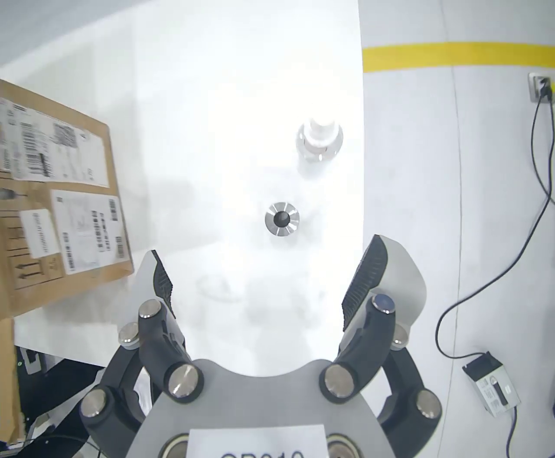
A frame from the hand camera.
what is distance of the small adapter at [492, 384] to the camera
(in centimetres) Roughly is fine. 73
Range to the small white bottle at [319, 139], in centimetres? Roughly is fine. 15
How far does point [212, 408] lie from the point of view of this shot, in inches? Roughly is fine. 2
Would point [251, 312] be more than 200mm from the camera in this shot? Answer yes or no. Yes
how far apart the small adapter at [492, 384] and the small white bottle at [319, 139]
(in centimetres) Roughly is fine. 119
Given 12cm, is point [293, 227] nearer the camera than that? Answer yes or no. No
